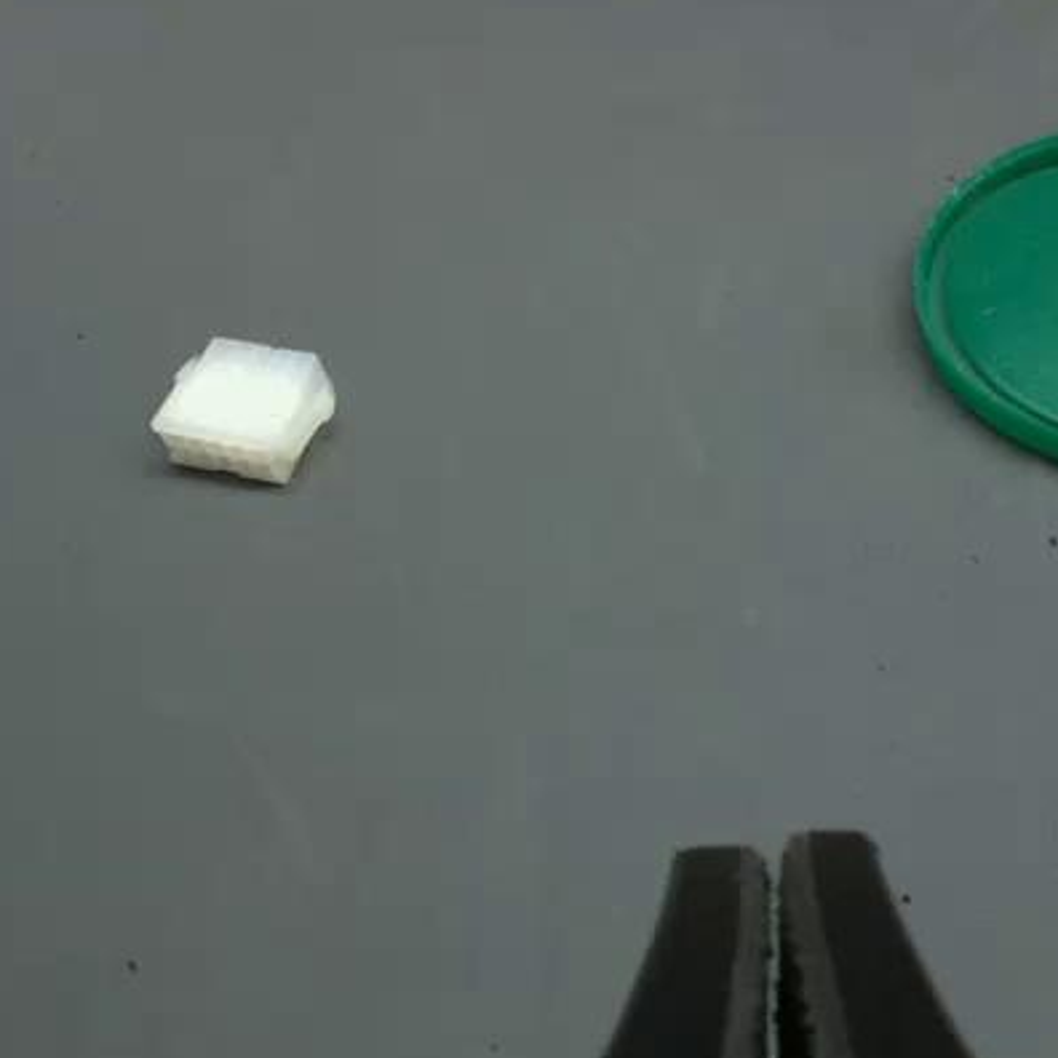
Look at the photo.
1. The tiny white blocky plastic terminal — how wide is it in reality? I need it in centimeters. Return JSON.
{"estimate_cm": 2.8}
